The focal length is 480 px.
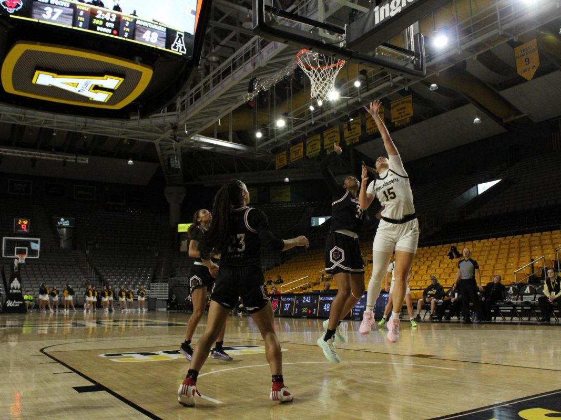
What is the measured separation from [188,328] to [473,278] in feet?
26.7

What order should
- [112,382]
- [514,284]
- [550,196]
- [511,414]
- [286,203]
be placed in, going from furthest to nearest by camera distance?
[286,203] → [550,196] → [514,284] → [112,382] → [511,414]

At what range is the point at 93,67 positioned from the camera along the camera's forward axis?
662cm

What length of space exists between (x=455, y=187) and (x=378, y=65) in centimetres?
2060

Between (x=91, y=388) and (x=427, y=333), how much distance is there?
635 cm

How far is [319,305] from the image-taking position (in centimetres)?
1512

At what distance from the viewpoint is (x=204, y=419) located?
2.80 meters

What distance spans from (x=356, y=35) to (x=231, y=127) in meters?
17.5

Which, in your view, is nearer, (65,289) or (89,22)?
(89,22)

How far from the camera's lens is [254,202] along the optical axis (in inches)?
1351

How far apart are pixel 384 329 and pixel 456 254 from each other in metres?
3.74

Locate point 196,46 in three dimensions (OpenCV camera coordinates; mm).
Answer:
(-1216, -2382, 6950)

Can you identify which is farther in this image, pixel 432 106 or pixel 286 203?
pixel 286 203

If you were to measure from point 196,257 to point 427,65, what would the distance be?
12.6 m

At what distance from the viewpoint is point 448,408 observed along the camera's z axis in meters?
2.89

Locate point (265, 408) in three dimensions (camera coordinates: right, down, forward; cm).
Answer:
(-9, 128, 308)

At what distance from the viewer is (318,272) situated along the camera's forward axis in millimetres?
23550

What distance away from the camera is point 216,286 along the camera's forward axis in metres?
3.53

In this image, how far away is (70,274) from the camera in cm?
2941

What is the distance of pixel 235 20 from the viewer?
18953 millimetres

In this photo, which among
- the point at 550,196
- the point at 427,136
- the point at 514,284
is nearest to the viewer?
the point at 514,284

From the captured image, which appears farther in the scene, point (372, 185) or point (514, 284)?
point (514, 284)

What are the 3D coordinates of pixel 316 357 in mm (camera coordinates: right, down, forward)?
(414, 1690, 5469)
